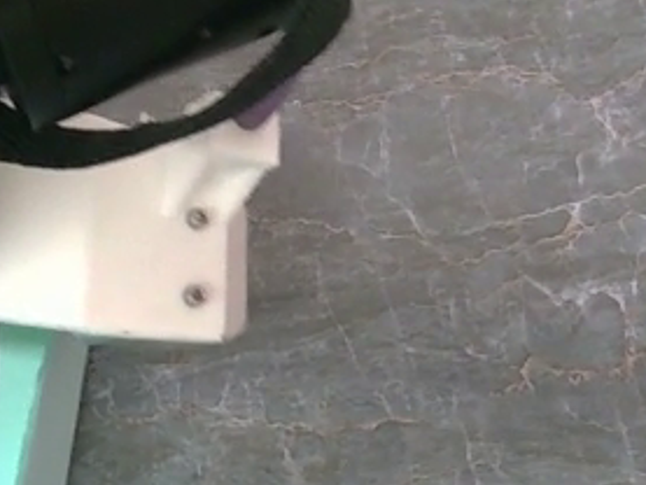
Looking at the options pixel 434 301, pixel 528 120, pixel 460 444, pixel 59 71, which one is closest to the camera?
pixel 59 71

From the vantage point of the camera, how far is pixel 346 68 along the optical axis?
1.115 feet

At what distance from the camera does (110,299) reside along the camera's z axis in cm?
22.0

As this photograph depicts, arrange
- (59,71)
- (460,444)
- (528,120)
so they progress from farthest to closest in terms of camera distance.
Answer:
(528,120) > (460,444) > (59,71)

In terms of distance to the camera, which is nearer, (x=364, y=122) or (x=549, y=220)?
(x=549, y=220)

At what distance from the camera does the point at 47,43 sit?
0.133m

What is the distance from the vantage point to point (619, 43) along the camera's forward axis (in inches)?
13.03

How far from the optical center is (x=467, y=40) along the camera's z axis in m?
0.339

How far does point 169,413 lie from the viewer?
28.6 centimetres

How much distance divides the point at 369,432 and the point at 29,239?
0.117 metres

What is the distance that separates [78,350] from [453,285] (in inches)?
4.74

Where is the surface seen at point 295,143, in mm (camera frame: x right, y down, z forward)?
(-10, -36, 327)

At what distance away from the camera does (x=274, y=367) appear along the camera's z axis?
0.289m

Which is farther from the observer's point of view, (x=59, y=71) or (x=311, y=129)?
(x=311, y=129)

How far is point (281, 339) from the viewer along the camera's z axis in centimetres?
29.3

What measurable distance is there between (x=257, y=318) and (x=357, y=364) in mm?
37

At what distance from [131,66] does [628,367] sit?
0.191 metres

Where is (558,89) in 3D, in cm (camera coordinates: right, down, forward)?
(8.5, -5.5, 32.5)

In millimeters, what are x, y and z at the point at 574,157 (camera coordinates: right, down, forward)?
(87, -29, 311)

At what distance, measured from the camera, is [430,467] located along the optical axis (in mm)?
269

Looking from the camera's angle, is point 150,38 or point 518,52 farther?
point 518,52

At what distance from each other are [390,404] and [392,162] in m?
0.087

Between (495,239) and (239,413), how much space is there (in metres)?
0.100
